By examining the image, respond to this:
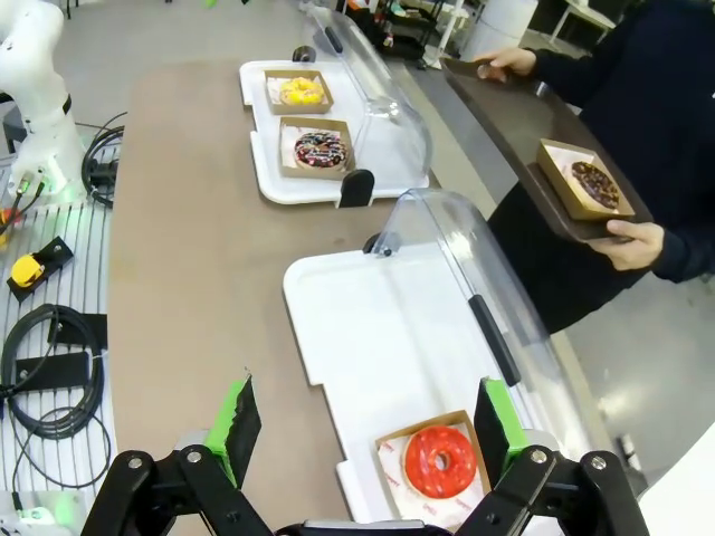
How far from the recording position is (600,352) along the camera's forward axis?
6.068 ft

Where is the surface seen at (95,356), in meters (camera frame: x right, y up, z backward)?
(-0.431, -0.132, -0.559)

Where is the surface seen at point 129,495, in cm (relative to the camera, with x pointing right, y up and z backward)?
(-5.2, -5.0, -7.2)

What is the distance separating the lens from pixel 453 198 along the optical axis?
0.48 m

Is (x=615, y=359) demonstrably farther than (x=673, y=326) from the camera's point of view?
No

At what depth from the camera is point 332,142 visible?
2.290ft

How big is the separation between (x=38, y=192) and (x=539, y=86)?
41.19 inches

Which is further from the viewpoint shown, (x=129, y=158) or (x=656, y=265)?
(x=129, y=158)

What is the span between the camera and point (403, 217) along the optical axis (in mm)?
518

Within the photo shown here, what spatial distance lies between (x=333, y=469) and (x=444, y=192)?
0.36 m

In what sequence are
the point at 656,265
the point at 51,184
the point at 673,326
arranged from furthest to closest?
the point at 673,326 → the point at 51,184 → the point at 656,265

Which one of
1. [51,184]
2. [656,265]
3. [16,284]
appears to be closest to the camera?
[656,265]

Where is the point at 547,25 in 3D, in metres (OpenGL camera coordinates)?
(2.628, 3.481, -4.414)

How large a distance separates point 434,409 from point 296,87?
2.220ft

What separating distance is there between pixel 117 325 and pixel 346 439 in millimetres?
335

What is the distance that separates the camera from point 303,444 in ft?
1.50

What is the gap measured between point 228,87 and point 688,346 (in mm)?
2946

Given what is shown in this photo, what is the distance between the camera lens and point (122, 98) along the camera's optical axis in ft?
6.44

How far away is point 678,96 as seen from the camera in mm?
420

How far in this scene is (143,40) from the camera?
2368 mm

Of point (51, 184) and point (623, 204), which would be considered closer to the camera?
point (623, 204)

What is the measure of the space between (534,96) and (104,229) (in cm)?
87.3

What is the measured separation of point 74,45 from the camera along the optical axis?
2233 mm
